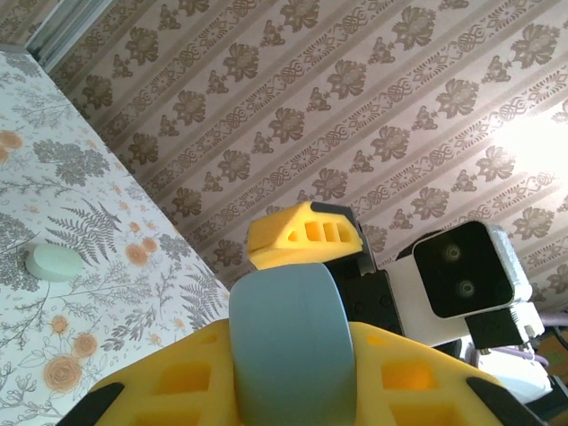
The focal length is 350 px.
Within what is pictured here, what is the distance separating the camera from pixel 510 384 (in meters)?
0.380

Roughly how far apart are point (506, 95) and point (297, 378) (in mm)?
690

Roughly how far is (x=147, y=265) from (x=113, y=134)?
31.6 cm

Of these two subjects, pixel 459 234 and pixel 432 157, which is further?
pixel 432 157

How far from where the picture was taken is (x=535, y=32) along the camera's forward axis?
1.826 ft

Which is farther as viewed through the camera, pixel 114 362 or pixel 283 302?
pixel 114 362

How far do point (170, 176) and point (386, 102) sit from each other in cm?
45.3

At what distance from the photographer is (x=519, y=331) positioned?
157 mm

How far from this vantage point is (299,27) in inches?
23.88

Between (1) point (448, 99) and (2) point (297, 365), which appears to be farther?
(1) point (448, 99)

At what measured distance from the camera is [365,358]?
0.068 m

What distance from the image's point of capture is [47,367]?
0.373 m

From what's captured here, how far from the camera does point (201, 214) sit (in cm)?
75.0

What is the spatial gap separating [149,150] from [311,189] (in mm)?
345

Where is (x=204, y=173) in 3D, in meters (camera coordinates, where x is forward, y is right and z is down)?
(0.719, -0.164, -0.081)

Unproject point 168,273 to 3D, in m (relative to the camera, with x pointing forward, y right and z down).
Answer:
(0.606, -0.200, 0.106)

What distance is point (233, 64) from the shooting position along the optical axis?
0.643 metres

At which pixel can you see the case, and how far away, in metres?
(289, 348), 0.067 metres
